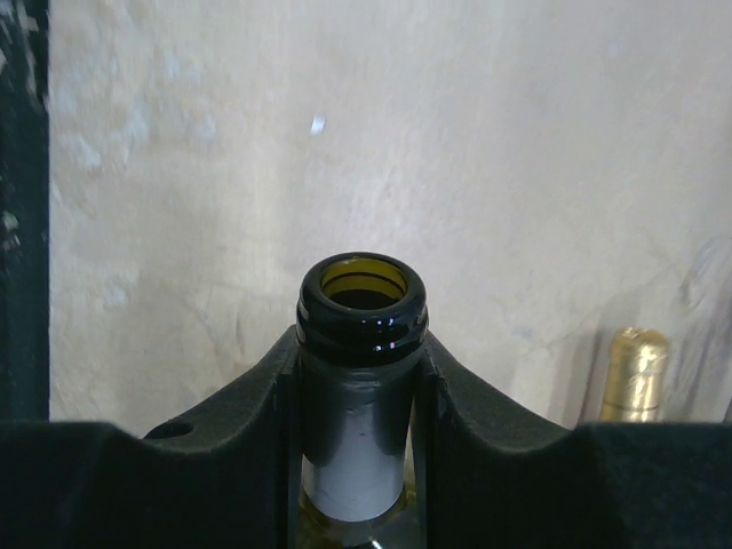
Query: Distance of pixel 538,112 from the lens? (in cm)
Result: Looking through the camera, pixel 538,112 is about 24.0 centimeters away.
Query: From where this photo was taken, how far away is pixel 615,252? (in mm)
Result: The distance between the lens and pixel 615,252 is 284 millimeters.
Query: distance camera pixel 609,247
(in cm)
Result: The camera sees pixel 609,247 at a depth of 28.2 centimeters.
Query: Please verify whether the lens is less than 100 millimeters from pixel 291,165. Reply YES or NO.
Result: NO
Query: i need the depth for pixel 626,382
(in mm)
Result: In this image, the depth of pixel 626,382 is roughly 269 millimeters.
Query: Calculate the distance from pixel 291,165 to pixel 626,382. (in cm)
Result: As the crow flies, pixel 291,165 to pixel 626,382 is 21.1 centimeters.
